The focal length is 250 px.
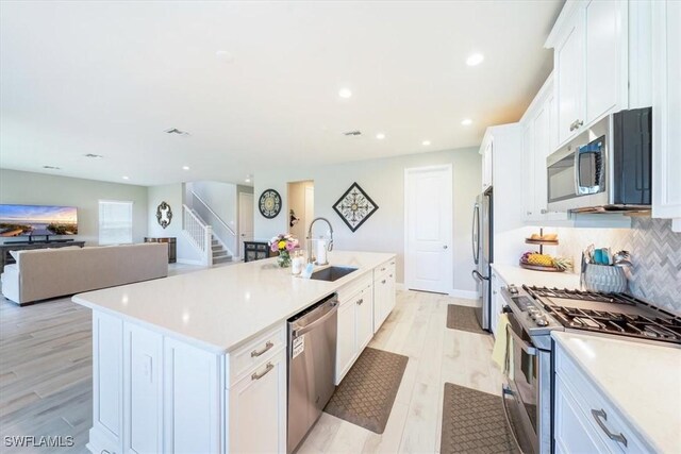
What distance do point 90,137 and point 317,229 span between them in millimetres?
3988

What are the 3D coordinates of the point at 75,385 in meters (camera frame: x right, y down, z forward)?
(-2.12, 1.27, 2.03)

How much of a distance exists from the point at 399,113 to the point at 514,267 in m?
2.09

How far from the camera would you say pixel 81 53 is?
191cm

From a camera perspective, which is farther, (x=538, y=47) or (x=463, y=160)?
(x=463, y=160)

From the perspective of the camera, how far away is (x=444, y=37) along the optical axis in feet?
5.75

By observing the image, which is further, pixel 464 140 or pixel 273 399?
pixel 464 140

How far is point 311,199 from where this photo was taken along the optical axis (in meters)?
7.14

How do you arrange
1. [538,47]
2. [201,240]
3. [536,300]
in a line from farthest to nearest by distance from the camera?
1. [201,240]
2. [538,47]
3. [536,300]

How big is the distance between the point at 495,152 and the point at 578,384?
248 cm

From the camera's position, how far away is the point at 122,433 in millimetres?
1315

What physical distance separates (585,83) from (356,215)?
13.2 ft

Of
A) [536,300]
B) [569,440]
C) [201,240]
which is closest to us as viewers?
[569,440]

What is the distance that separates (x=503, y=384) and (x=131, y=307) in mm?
2477

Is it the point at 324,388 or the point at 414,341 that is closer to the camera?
the point at 324,388

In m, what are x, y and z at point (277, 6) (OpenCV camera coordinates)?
(-0.37, -1.30, 1.50)

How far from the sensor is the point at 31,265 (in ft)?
12.4

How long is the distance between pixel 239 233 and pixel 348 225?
474 centimetres

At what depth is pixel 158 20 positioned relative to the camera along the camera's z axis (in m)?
1.61

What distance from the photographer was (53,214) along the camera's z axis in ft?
21.4

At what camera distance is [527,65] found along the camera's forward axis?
6.77 ft

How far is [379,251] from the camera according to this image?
16.5 ft

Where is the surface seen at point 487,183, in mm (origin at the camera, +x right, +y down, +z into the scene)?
(1817, -538, 3133)
